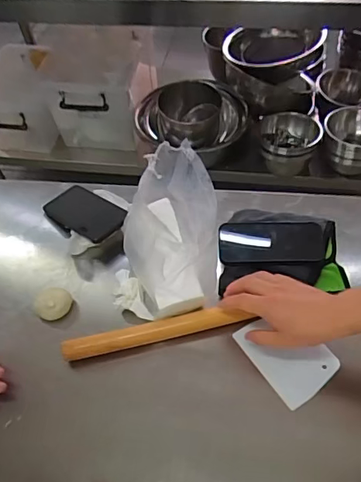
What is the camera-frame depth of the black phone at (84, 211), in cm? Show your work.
Edge pixels: (54, 197), (117, 231)
Actual size across the line of sight ≈ 11.4 cm
Size in pixels = √((117 − 54)² + (231 − 197)²) = 72 px
Focal length ≈ 440 px
Distance from the camera = focal length × actual size ÷ size in pixels = 440 × 11.4 ÷ 72 = 69.7 cm
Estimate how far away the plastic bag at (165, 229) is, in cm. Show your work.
Edge pixels: (166, 142), (166, 316)
Actual size across the line of sight ≈ 24.0 cm
Size in pixels = 316 − 142 = 174 px
Distance from the camera = focal length × actual size ÷ size in pixels = 440 × 24.0 ÷ 174 = 60.7 cm
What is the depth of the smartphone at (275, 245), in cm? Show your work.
Edge pixels: (218, 243), (330, 241)
Actual size across the line of sight ≈ 16.4 cm
Size in pixels = √((330 − 218)² + (243 − 241)²) = 112 px
Distance from the camera = focal length × actual size ÷ size in pixels = 440 × 16.4 ÷ 112 = 64.4 cm
